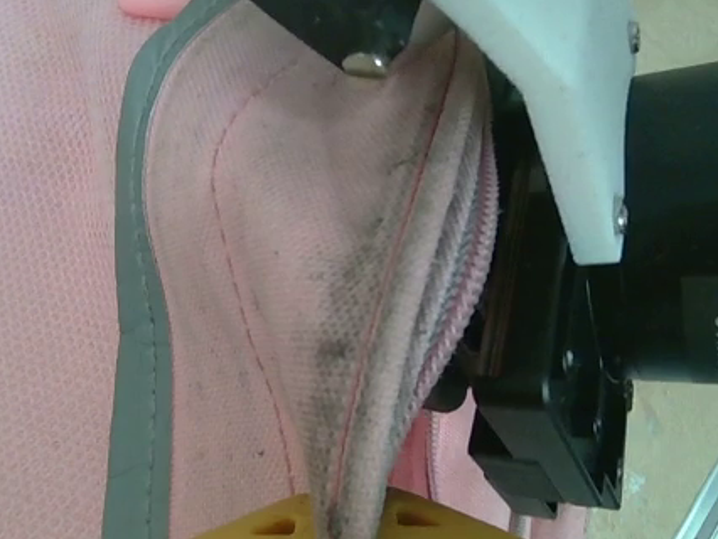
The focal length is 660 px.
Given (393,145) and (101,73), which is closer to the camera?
(393,145)

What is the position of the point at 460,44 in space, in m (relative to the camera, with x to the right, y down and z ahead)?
(0.013, -0.030, 0.088)

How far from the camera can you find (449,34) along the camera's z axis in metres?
0.088

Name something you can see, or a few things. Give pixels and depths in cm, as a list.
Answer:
- grey piping [142,300]: 16.5 cm

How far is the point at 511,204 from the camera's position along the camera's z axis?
10.2 centimetres

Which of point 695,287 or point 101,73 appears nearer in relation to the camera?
point 695,287

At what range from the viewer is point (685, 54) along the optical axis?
0.389 metres

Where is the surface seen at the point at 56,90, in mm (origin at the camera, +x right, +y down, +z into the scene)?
(-81, -48, 173)

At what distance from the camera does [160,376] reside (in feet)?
0.537

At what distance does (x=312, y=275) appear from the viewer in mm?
86

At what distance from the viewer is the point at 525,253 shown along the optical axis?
9.7 centimetres

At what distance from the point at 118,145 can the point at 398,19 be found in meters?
0.111

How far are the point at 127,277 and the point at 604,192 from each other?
121 mm

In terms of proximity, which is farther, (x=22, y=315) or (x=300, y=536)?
(x=22, y=315)

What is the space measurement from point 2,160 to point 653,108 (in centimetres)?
15.3

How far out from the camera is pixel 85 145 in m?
0.172

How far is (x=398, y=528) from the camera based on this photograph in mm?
78

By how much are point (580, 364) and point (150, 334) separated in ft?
0.353
